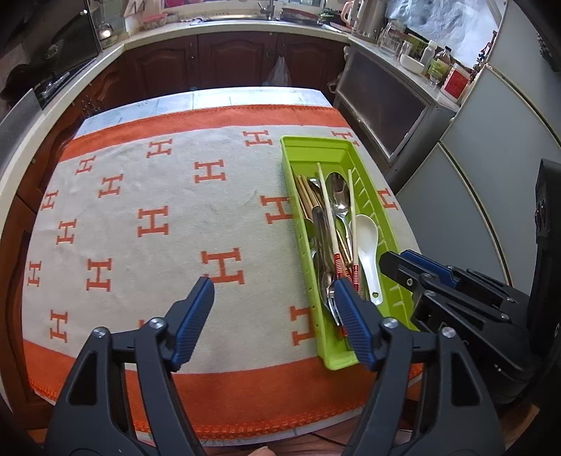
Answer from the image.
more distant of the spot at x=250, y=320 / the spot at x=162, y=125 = The spot at x=162, y=125.
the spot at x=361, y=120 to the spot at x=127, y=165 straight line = 897 millimetres.
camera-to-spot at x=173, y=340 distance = 69 millimetres.
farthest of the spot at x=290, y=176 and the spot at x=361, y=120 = The spot at x=361, y=120.
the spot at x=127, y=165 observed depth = 297 millimetres.
